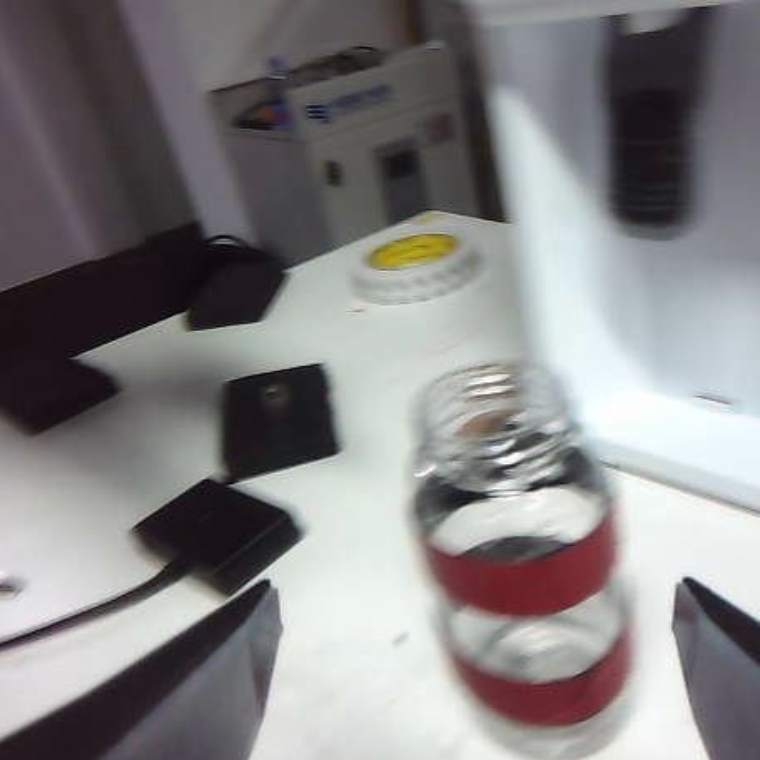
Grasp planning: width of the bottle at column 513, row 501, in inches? 2 in
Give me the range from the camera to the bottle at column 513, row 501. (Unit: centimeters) 21 cm
